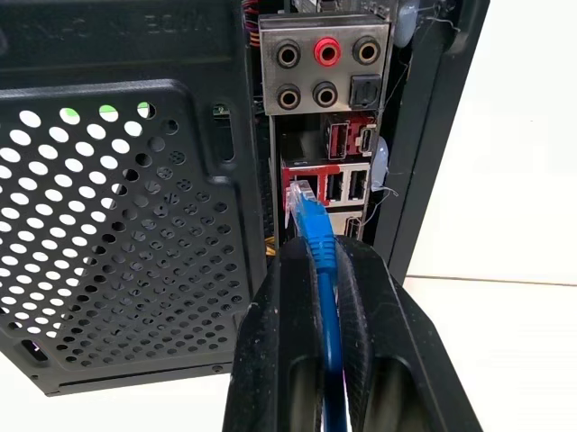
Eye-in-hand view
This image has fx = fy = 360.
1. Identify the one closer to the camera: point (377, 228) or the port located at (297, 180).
port located at (297, 180)
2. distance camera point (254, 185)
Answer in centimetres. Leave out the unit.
13.0
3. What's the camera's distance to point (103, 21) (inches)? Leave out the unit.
3.6
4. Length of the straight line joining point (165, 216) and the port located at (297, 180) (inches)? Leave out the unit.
2.0
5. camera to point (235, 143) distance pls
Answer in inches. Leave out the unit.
4.6
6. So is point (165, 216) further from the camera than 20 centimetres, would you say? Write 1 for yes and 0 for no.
0
